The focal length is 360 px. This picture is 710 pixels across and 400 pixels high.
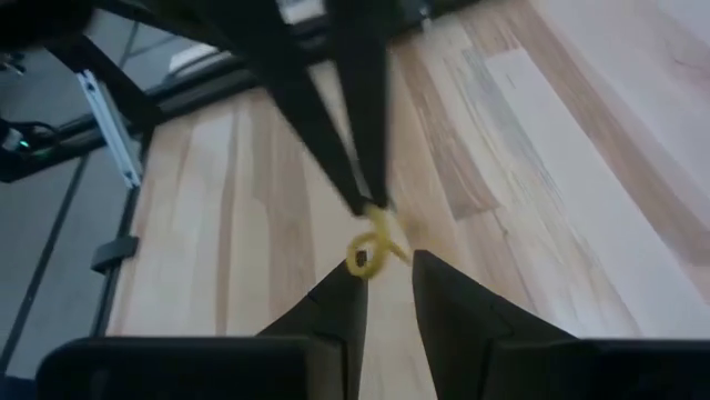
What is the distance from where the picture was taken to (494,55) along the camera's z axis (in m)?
0.40

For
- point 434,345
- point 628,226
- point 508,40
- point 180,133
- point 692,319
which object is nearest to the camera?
point 434,345

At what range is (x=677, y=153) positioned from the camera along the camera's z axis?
28.2 cm

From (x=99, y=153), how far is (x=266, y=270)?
38.6cm

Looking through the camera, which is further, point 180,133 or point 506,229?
point 180,133

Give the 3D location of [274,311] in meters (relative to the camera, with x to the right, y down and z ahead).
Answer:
(-0.072, 0.096, 0.318)

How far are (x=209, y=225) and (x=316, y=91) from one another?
1.164 ft

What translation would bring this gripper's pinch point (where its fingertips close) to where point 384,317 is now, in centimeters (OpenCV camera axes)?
(1.2, 7.3, 17.8)

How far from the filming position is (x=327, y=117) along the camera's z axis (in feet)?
0.27

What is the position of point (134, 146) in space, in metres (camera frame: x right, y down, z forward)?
(-0.320, -0.082, 0.516)

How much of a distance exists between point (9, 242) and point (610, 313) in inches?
103.86

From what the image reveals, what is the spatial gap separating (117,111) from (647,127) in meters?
0.60

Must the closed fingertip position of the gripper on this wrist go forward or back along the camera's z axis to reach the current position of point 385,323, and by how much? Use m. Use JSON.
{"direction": "forward", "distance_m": 0.175}

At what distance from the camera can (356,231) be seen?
0.34 m

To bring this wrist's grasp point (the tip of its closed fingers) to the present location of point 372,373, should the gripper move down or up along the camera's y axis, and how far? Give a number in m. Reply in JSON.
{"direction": "down", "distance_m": 0.109}

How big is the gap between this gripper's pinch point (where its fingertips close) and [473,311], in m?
0.04

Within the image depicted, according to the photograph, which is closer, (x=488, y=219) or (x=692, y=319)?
(x=692, y=319)

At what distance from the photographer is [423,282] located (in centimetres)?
9.2

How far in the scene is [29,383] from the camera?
0.32 m

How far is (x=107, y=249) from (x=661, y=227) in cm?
53.6

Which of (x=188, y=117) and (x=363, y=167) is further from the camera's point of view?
(x=188, y=117)

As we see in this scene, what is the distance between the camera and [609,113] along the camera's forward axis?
0.32 meters

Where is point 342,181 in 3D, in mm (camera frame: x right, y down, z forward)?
(-3, -5, 88)

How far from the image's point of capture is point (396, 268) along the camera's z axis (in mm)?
305

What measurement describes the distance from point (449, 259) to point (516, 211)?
6.9 cm

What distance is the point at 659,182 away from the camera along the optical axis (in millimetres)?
275

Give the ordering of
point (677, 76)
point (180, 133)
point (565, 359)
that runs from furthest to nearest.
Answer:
point (180, 133) > point (677, 76) > point (565, 359)
